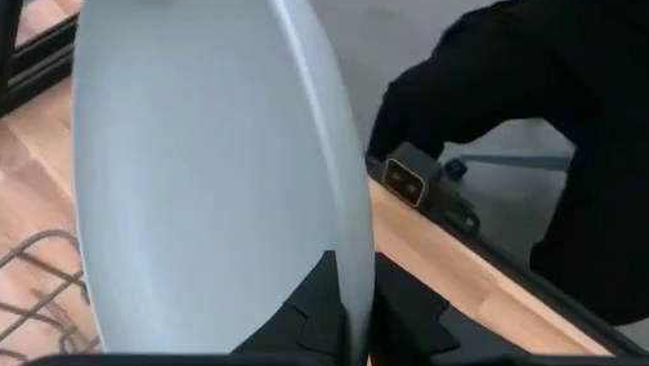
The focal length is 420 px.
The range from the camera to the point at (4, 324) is 37.8 centimeters.
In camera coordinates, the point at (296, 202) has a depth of 12.8 centimeters.
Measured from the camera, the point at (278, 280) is 13.9 centimeters away.
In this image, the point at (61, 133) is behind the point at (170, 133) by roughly 32.3 centimeters.
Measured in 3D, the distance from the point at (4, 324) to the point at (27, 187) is 15.6 centimeters.
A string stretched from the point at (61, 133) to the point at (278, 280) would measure 48.3 centimeters.
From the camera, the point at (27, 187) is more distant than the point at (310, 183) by 34.0 centimeters.
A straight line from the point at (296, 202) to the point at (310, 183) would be 1.1 centimeters long.
